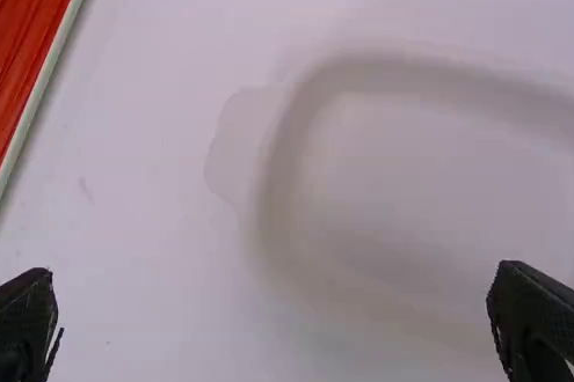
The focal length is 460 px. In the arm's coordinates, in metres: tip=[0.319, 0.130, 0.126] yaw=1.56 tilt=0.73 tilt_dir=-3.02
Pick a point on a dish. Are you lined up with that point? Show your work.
Dish: pixel (422, 189)
Where the gripper would land if lowered vertically: (313, 266)
Error right in the picture ~ 0.062 m
Error up in the picture ~ 0.040 m
Picture right, in the arm's axes = (cos(yaw), sin(yaw)) = (cos(1.56), sin(1.56)) = (0.011, 1.000)
Picture up, in the arm's axes = (-sin(yaw), cos(yaw)) = (-1.000, 0.011)
Move = error right * picture right + error up * picture up = 0.062 * (0.011, 1.000) + 0.040 * (-1.000, 0.011) = (-0.039, 0.062) m
Goal = tip + move = (0.319, 0.130) + (-0.039, 0.062) = (0.280, 0.192) m
Distance to move = sqrt((-0.039)**2 + 0.062**2) = 0.073 m
Lined up (within 0.02 m)? 0.073 >= 0.02, so no
